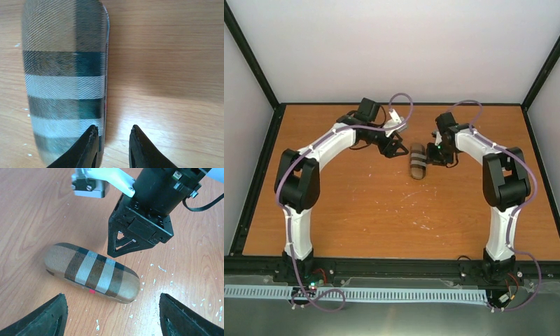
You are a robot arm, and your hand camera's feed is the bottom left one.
In the real world, how long is the case at [91, 272] in centimeters? 15.8 cm
How wide should I open the fingers to get around the case at [91, 272] in centimeters? 5.4 cm
Give the depth of the case at [91, 272] relative to the camera. I need it in centimeters. 20.5 cm
